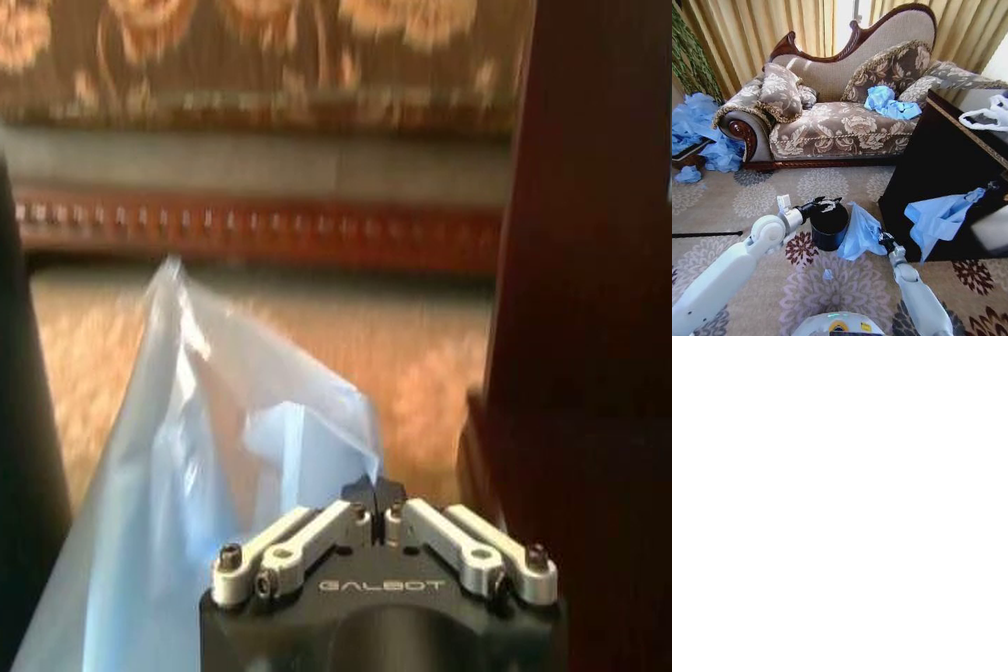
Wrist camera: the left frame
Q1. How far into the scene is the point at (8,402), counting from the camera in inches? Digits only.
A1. 10.3

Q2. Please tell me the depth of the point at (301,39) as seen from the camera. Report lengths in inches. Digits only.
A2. 24.8

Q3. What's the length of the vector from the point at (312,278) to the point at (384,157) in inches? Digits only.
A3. 10.0

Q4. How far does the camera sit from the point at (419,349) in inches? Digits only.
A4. 27.9

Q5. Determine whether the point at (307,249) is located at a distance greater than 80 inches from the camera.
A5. no

